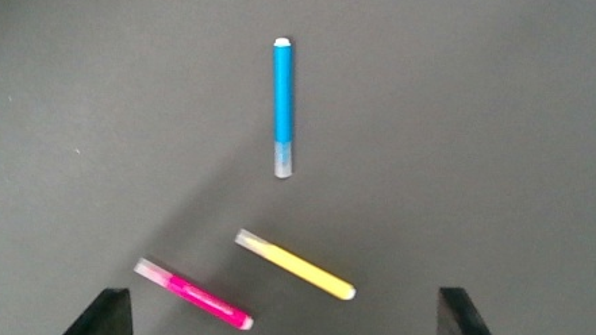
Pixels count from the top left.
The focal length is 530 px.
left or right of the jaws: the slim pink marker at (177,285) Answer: left
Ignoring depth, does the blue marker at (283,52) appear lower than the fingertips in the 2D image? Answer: no
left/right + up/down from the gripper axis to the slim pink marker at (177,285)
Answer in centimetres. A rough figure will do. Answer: left by 12 cm; down by 15 cm
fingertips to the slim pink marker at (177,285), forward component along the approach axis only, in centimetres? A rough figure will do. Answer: 36 cm
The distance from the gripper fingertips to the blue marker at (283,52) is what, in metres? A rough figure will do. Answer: 0.34 m
